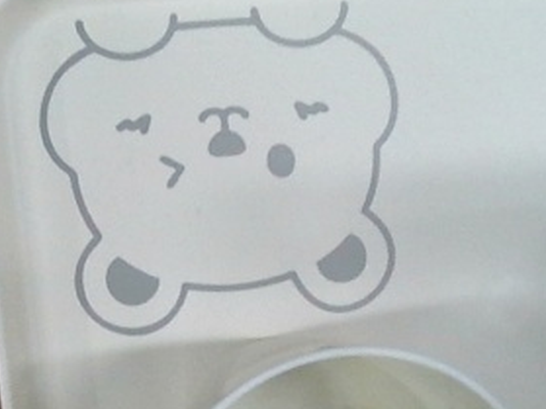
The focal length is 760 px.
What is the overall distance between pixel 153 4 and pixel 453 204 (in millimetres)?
105

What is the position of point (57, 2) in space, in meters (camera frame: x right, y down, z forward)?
(-0.060, -0.056, 0.212)

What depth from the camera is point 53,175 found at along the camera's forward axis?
212 millimetres

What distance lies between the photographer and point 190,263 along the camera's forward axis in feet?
0.71

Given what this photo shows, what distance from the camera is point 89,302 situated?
0.21 meters

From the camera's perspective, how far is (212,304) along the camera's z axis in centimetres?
21.8

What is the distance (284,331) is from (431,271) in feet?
0.16

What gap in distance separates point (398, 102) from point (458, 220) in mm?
39

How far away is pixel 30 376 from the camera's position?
20.7cm

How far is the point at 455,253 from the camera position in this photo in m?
0.23

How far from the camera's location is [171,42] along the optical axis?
219 mm

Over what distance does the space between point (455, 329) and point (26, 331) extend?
0.13 meters

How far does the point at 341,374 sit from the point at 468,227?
0.06m

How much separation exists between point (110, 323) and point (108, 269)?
1.6cm

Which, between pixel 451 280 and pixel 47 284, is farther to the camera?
pixel 451 280

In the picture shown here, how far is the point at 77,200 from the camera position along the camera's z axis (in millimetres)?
213

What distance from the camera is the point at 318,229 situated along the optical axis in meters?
0.22

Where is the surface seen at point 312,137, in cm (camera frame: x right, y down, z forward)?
(1.1, -1.9, 22.5)

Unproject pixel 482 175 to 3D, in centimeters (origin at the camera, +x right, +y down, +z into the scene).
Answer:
(6.2, -0.8, 23.4)
